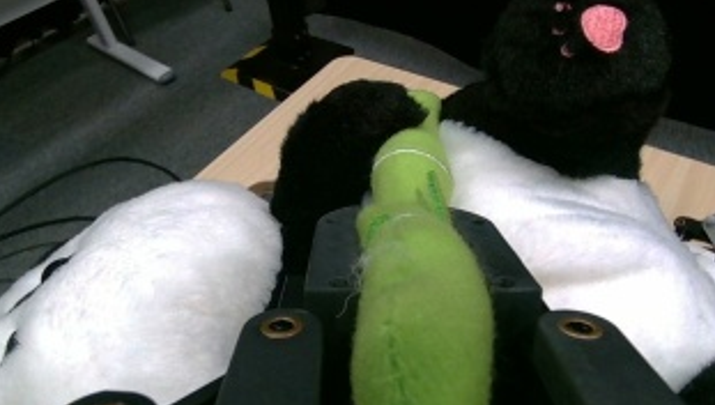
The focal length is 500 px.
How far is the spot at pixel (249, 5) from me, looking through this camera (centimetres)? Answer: 218.8cm.
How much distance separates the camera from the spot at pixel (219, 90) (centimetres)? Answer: 177.2cm.
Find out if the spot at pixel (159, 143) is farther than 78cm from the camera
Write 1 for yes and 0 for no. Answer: 1
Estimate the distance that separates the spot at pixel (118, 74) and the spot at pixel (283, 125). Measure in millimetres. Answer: 1608mm.
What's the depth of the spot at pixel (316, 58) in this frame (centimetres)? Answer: 176.1cm.
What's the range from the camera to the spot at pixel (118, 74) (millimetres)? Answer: 1894mm.
